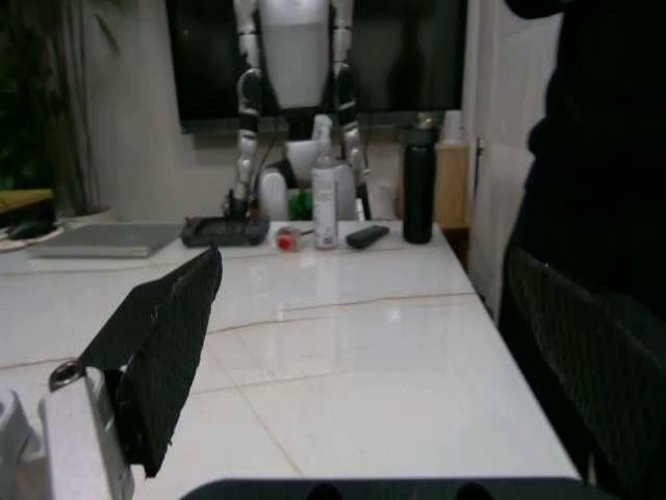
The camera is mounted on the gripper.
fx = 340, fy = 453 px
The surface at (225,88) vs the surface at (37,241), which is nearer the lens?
the surface at (37,241)

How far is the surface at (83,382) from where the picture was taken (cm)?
about 6.3 centimeters

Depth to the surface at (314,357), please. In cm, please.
about 44.5 centimeters

